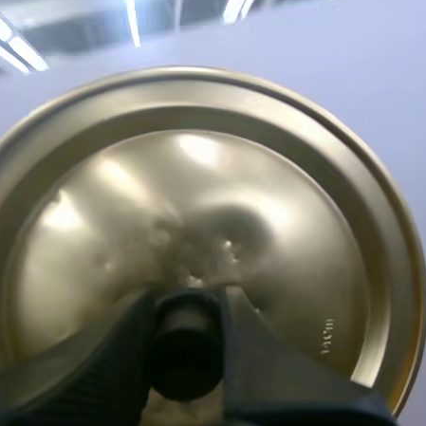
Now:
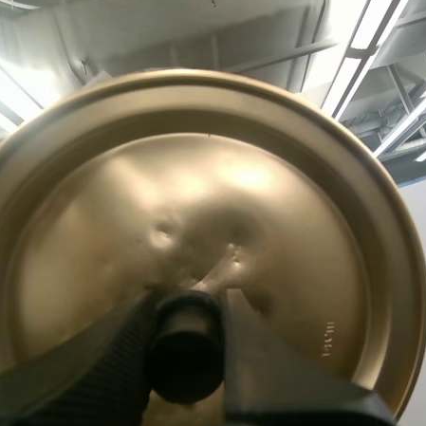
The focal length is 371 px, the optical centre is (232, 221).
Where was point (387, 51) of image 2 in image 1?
out of view
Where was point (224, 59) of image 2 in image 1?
out of view
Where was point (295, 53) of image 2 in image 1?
out of view
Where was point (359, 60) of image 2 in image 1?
out of view
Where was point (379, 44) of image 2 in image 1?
out of view
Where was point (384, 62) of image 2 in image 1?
out of view
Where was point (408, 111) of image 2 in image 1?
out of view
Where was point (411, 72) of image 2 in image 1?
out of view
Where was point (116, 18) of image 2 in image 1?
out of view
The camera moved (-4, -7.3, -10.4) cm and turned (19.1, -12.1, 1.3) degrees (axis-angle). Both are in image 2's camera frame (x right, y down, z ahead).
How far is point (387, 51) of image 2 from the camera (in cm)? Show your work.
In image 1: out of view, so can't triangulate
Estimated depth ≈ 246.9 cm
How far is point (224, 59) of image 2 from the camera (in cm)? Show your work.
In image 1: out of view, so can't triangulate
Estimated depth ≈ 208.0 cm
